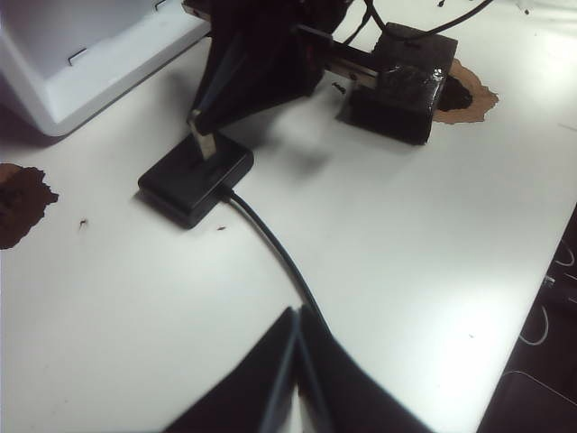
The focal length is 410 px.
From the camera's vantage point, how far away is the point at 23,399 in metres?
0.246

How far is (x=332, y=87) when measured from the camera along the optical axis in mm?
378

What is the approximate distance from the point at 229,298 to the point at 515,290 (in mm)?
193

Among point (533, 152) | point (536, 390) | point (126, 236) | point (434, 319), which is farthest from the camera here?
point (536, 390)

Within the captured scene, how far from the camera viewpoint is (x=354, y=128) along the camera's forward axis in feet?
1.155

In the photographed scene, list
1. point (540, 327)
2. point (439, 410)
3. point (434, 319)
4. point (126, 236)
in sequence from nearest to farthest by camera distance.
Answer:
point (439, 410) → point (434, 319) → point (126, 236) → point (540, 327)

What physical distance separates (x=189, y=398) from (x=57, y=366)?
3.41 inches

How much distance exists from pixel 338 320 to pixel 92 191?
212 millimetres

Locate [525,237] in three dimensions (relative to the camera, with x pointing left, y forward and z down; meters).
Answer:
(-0.166, 0.299, 0.014)

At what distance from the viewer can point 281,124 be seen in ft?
1.166

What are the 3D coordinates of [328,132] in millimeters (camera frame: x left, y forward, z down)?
(-28, 351, -74)

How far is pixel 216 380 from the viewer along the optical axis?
0.251 meters

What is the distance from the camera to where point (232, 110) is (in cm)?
26.8

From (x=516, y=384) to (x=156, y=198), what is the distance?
0.848 m

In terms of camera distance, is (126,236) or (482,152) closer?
(126,236)

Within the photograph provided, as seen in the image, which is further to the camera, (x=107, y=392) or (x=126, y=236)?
(x=126, y=236)

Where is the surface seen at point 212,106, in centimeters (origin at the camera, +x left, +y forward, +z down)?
(5.4, 26.1, -7.1)

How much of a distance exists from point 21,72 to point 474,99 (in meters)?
0.368

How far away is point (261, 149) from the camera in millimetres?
341

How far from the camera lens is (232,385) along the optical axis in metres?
0.065

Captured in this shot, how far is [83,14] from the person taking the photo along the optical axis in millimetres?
347

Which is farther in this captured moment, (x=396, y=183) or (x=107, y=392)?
(x=396, y=183)

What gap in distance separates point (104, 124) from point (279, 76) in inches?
6.89
